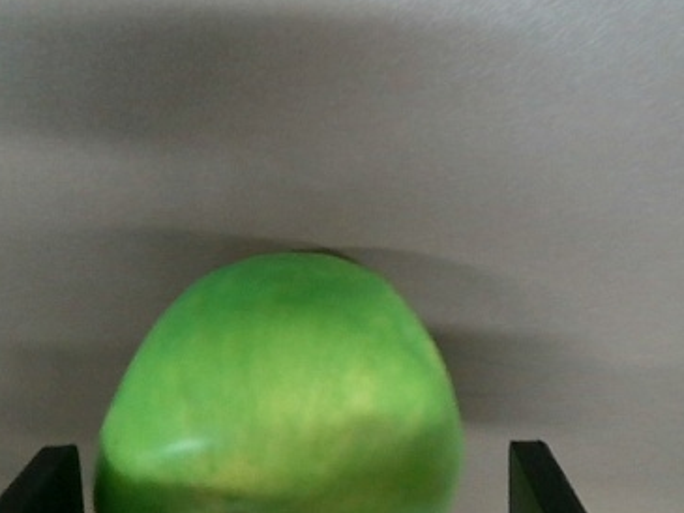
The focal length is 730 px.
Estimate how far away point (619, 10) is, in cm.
17.1
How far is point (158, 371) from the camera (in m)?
0.140
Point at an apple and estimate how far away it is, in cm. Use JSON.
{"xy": [283, 446], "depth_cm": 12.8}
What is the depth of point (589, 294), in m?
0.189
